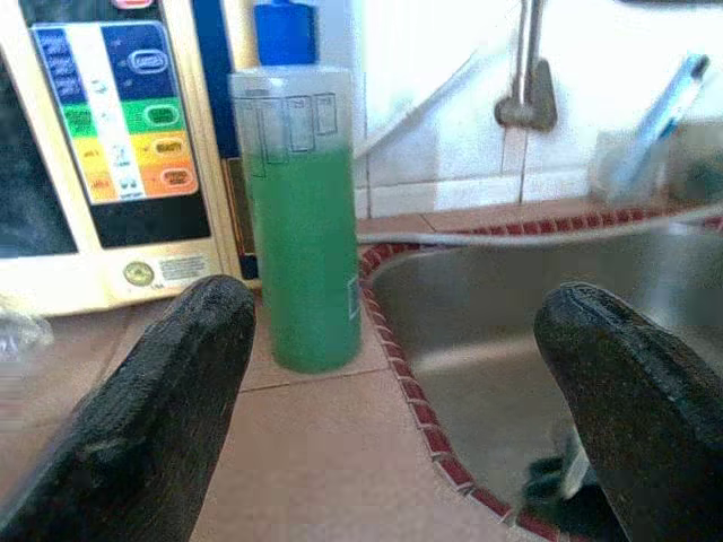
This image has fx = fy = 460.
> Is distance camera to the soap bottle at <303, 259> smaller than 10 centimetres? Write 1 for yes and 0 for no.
0
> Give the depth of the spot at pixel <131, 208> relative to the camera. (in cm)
Close to 28.0 centimetres.
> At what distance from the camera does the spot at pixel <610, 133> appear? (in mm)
About 522 millimetres.
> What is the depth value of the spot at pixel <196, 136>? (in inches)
It's roughly 10.6 inches from the lens.
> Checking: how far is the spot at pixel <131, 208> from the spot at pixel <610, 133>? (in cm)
It's about 50.3 centimetres.
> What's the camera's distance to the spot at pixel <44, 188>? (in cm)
The camera is 26.5 centimetres from the spot at pixel <44, 188>.
